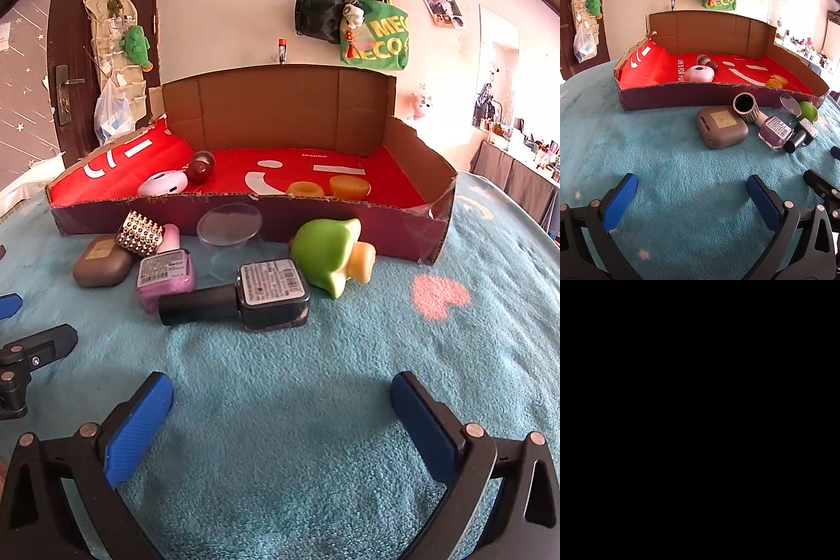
Where along the depth axis is the surface at (x=794, y=94), counting from the camera?
(a) 253 mm (b) 91 mm (c) 54 mm (d) 152 mm
Answer:
(d)
Depth estimate for the dark nail polish bottle near (x=802, y=134), please.
(a) 263 mm (b) 135 mm (c) 1007 mm (d) 515 mm
Answer:
(b)
If I'm looking through this camera, how far away is the cardboard box near (x=693, y=98)?
(a) 155 mm (b) 87 mm
Answer:
(a)
distance from camera to the studded tube near (x=745, y=108)?
(a) 135 mm (b) 231 mm
Answer:
(a)
Compute the depth of the grey-brown case near (x=722, y=128) in camera coordinates.
(a) 72 mm (b) 128 mm
Answer:
(b)
Which of these two is further from the camera: the surface at (x=711, y=25), the purple nail polish bottle near (x=774, y=132)?
(a) the purple nail polish bottle near (x=774, y=132) (b) the surface at (x=711, y=25)
Answer:
(b)
